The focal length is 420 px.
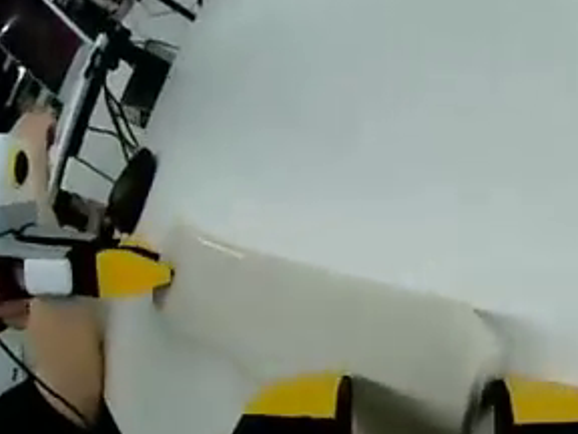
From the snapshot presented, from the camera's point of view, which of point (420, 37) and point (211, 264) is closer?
point (420, 37)

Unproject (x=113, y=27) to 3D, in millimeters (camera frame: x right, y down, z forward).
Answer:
(-319, -301, 626)

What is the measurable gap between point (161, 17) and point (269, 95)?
180.2 cm

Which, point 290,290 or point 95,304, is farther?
point 95,304

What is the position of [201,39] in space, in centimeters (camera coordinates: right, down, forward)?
(-12.6, -22.4, 51.6)

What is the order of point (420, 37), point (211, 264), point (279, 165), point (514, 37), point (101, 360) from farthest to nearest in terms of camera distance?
point (101, 360) → point (279, 165) → point (211, 264) → point (420, 37) → point (514, 37)

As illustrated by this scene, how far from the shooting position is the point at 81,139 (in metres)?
0.647

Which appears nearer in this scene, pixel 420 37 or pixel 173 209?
pixel 420 37

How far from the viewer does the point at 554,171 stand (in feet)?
0.389

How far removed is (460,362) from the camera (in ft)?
0.327

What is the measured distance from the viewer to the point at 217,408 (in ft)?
0.796

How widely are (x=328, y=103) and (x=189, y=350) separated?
19.2 cm

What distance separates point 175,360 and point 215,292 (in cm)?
11.9

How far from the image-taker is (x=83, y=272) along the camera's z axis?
0.791 ft

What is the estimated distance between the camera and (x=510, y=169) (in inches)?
5.22

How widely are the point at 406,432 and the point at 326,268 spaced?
9.8cm

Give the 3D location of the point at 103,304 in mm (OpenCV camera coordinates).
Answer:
(-243, 110, 498)

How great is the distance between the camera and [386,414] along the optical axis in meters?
0.111

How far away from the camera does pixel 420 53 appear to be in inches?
7.36

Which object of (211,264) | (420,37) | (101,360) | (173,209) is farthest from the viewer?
(101,360)

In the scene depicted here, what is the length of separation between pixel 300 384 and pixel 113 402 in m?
0.419

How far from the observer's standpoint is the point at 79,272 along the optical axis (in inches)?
9.46

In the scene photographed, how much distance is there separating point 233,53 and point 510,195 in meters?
0.331
